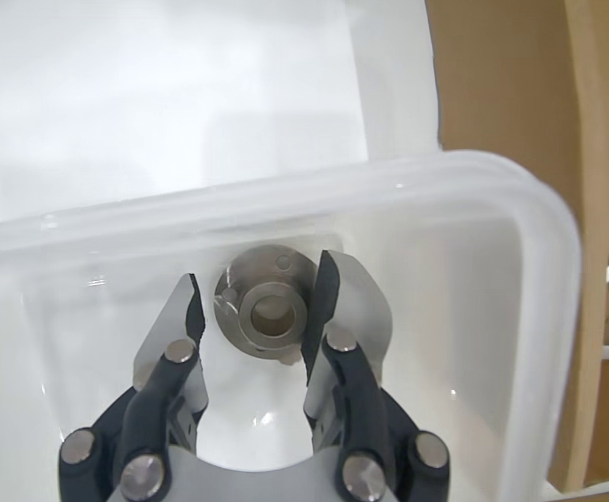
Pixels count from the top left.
Would the surface at (275, 170) be more than 0.35 m from the camera in this shot? Write 1 for yes and 0 for no.
=> 0
Does the surface at (7, 253) lie farther from the camera than the surface at (554, 466)? Write 1 for yes and 0 for no.
=> 1
depth of the surface at (569, 322)
Measure in m.
=> 0.092 m
Find the depth of the surface at (19, 25). Measure in m.
=> 0.117 m
Looking at this photo, would you say the surface at (275, 145) is nearer to the camera than the surface at (110, 430)? Write 1 for yes and 0 for no.
=> 0
